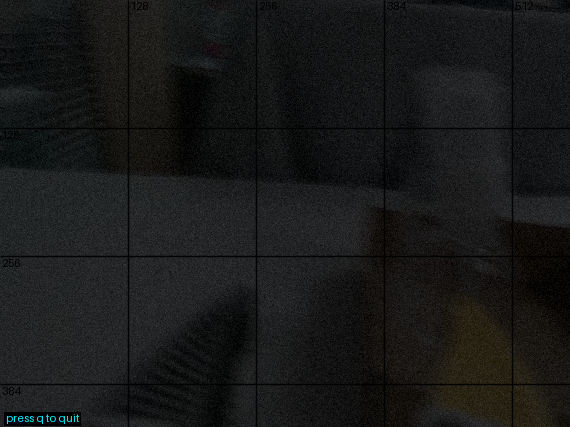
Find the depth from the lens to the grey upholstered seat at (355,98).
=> 45.9 cm
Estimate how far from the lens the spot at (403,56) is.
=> 43.5 cm
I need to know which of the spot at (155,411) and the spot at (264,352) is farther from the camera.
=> the spot at (264,352)
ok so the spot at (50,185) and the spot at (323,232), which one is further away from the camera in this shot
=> the spot at (50,185)
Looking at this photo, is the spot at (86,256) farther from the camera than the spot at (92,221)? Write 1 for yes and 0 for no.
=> 0
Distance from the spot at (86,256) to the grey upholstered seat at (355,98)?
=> 32.2 cm
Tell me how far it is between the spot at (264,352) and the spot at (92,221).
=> 23.5 cm
